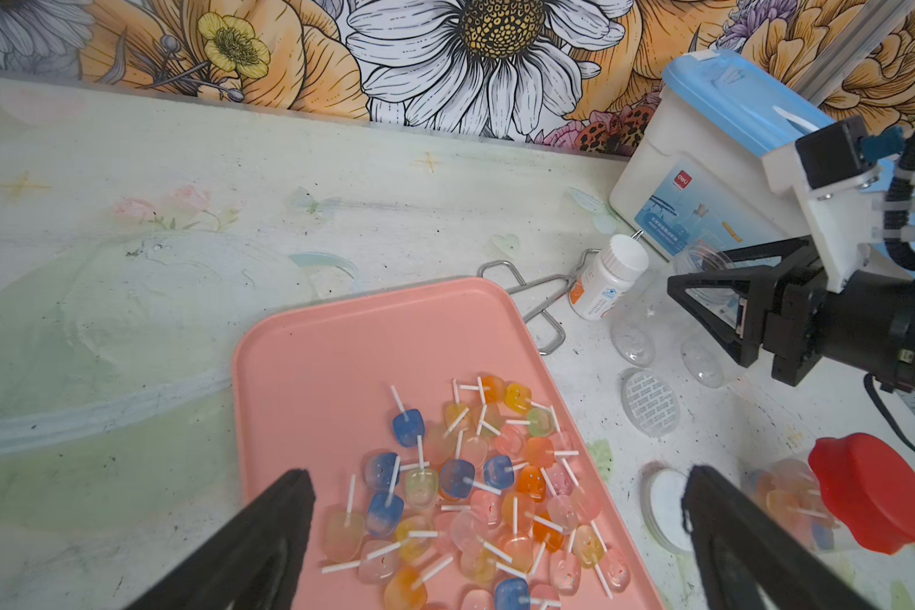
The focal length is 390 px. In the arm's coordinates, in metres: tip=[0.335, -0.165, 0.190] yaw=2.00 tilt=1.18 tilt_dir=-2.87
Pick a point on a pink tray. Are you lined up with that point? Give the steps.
Pink tray: at (318, 362)
Going straight down, the gripper lands at: (399, 561)
Offset right in the picture ~ -0.075 m
Offset up in the picture ~ 0.112 m
Picture right, in the arm's axes = (cos(yaw), sin(yaw)) = (cos(2.00), sin(2.00)) = (-0.416, 0.909)
Picture up, in the arm's axes = (-sin(yaw), cos(yaw)) = (-0.909, -0.416)
Move = offset right * picture right + offset up * picture up = -0.075 * (-0.416, 0.909) + 0.112 * (-0.909, -0.416) = (-0.071, -0.115) m
Goal = tip + move = (0.335, -0.165) + (-0.071, -0.115) = (0.264, -0.280) m
Length of the move = sqrt((-0.071)**2 + (-0.115)**2) = 0.135 m
Lined up (within 0.02 m)? 0.135 >= 0.02, so no
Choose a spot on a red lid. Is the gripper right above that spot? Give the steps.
Red lid: at (872, 489)
Going straight down, the gripper lands at: (399, 561)
Offset right in the picture ~ 0.294 m
Offset up in the picture ~ 0.036 m
Picture right, in the arm's axes = (cos(yaw), sin(yaw)) = (cos(2.00), sin(2.00)) = (-0.416, 0.909)
Picture up, in the arm's axes = (-sin(yaw), cos(yaw)) = (-0.909, -0.416)
Move = offset right * picture right + offset up * picture up = 0.294 * (-0.416, 0.909) + 0.036 * (-0.909, -0.416) = (-0.155, 0.252) m
Goal = tip + move = (0.335, -0.165) + (-0.155, 0.252) = (0.180, 0.087) m
Length of the move = sqrt((-0.155)**2 + 0.252**2) = 0.296 m
Lined up (within 0.02 m)? 0.296 >= 0.02, so no
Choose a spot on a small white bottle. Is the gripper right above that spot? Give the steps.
Small white bottle: at (609, 276)
Going straight down, the gripper lands at: (399, 561)
Offset right in the picture ~ 0.153 m
Offset up in the picture ~ 0.204 m
Picture right, in the arm's axes = (cos(yaw), sin(yaw)) = (cos(2.00), sin(2.00)) = (-0.416, 0.909)
Picture up, in the arm's axes = (-sin(yaw), cos(yaw)) = (-0.909, -0.416)
Move = offset right * picture right + offset up * picture up = 0.153 * (-0.416, 0.909) + 0.204 * (-0.909, -0.416) = (-0.249, 0.054) m
Goal = tip + move = (0.335, -0.165) + (-0.249, 0.054) = (0.086, -0.111) m
Length of the move = sqrt((-0.249)**2 + 0.054**2) = 0.255 m
Lined up (within 0.02 m)? 0.255 >= 0.02, so no
